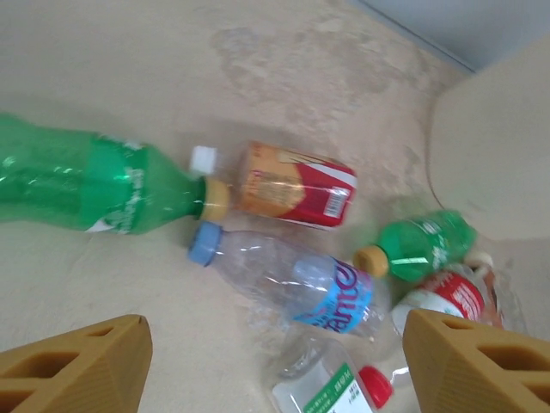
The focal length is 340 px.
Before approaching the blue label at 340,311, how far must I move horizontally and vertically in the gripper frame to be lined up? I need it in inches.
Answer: Right by 2.0 inches and down by 4.3 inches
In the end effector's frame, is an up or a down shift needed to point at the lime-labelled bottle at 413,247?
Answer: Down
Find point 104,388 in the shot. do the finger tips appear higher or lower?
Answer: Higher
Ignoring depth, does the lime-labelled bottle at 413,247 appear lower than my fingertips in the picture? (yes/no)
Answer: No
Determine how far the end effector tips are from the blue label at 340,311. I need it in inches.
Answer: 6.7 inches
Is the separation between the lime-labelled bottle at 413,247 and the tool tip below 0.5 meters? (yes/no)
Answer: Yes
